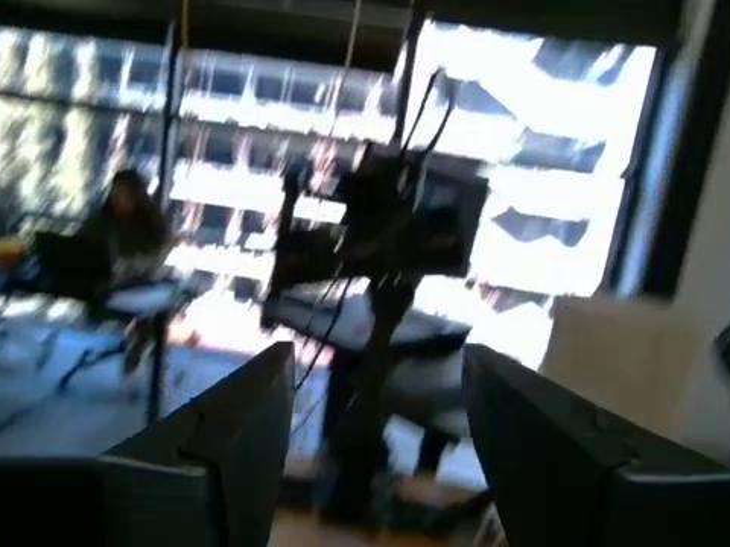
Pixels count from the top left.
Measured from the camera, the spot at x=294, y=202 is 1.423m away.
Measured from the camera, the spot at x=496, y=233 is 3.176m away.
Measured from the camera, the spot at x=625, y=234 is 3.400m away.
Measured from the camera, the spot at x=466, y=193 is 1.500m away.
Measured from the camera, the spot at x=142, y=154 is 3.367m away.
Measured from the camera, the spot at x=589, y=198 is 3.354m away.
